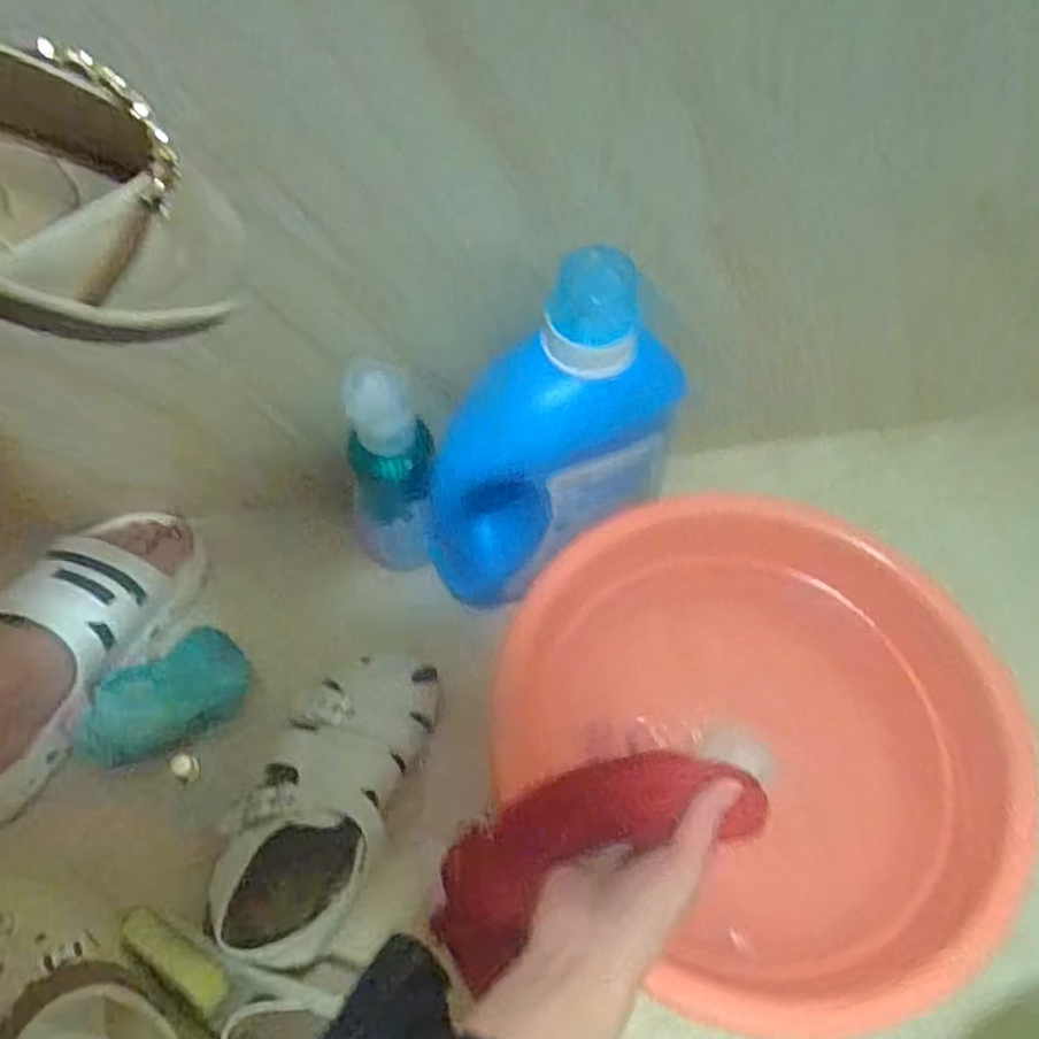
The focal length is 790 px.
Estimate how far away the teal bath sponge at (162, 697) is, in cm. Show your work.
Endpoints: (75, 750), (246, 658)
Real span ≈ 14.9 cm
Span in the image = √((246 - 75)² + (750 - 658)²) = 194 px
Distance = focal length · real span / span in the image = 790 · 14.9 / 194 = 60.7 cm
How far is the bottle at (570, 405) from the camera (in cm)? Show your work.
Endpoints: (637, 275), (431, 561)
Real span ≈ 26.5 cm
Span in the image = √((637 - 431)² + (561 - 275)²) = 352 px
Distance = focal length · real span / span in the image = 790 · 26.5 / 352 = 59.5 cm
